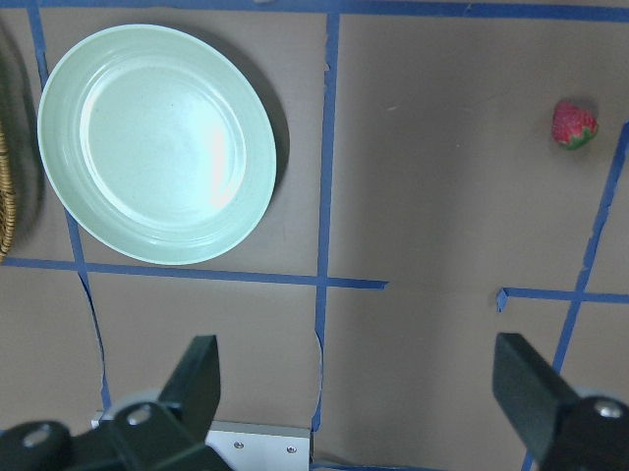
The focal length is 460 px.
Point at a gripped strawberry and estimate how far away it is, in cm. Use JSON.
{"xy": [575, 127], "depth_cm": 33.7}
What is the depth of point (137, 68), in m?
0.361
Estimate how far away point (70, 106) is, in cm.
37.2
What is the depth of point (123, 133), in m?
0.385
